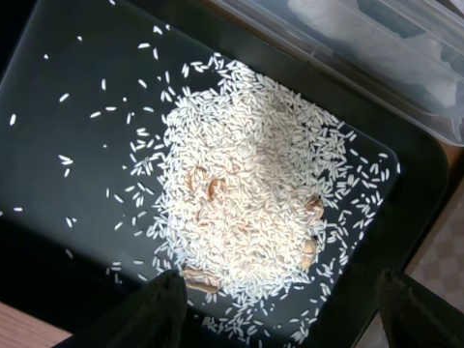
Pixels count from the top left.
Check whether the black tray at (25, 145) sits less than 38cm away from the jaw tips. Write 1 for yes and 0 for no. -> 1
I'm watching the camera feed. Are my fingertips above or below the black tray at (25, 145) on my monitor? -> below
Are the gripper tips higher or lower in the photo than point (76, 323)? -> higher
